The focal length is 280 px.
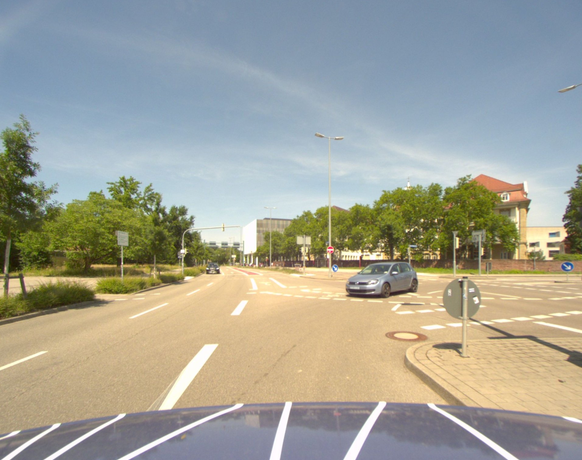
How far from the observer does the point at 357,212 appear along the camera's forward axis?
6973cm

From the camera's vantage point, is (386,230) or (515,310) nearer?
(515,310)

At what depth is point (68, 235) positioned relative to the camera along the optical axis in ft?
86.0

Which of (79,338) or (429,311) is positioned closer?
(79,338)

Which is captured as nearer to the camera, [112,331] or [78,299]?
[112,331]

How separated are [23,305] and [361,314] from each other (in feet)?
34.6

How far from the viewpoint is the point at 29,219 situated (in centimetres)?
851

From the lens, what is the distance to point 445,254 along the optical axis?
67.7 meters

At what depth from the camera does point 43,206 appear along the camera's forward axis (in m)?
8.61

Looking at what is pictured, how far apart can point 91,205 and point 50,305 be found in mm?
20816

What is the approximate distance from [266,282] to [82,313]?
13.9 meters

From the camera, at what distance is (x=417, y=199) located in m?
59.0

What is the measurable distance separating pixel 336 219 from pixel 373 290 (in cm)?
6296

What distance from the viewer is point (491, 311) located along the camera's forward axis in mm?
8665

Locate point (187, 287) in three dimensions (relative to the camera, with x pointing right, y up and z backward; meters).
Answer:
(-7.38, -4.13, -19.42)

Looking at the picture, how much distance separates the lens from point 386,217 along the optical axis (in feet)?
157

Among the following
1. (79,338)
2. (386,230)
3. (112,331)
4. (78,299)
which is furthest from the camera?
(386,230)

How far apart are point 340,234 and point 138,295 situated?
61160 millimetres

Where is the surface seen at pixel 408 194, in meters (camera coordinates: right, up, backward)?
(25.55, 7.50, -61.51)

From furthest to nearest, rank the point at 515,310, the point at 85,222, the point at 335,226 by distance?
the point at 335,226 > the point at 85,222 > the point at 515,310

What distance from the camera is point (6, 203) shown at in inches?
339

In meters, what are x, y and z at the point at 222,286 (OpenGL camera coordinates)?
(-5.01, -4.12, -19.87)

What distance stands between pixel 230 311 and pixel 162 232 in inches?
511
